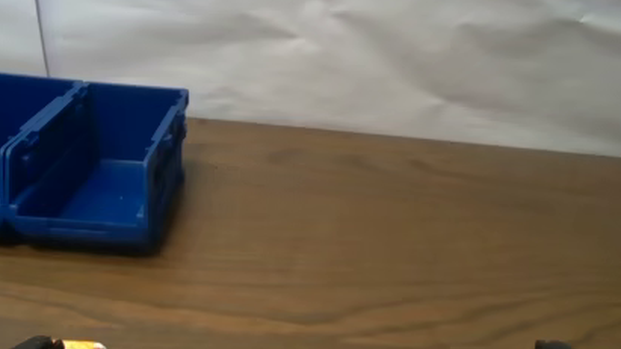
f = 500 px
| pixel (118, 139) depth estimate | 17.5 in. |
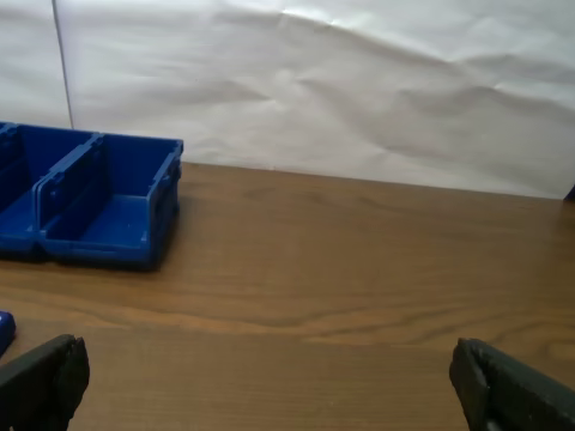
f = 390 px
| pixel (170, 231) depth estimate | 15.8 in. |
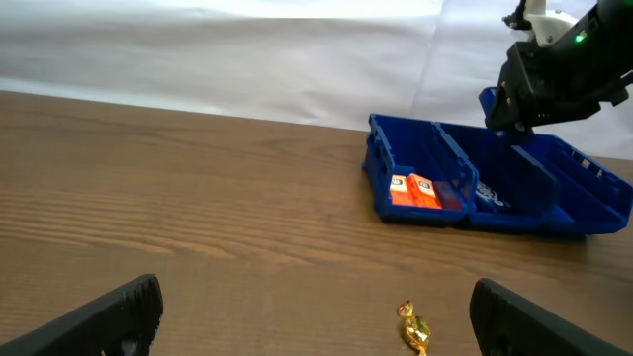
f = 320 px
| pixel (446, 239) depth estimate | 14.9 in. |
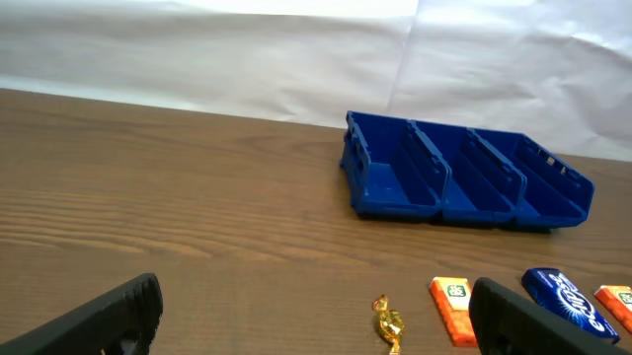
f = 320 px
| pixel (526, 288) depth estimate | 13.2 in. |
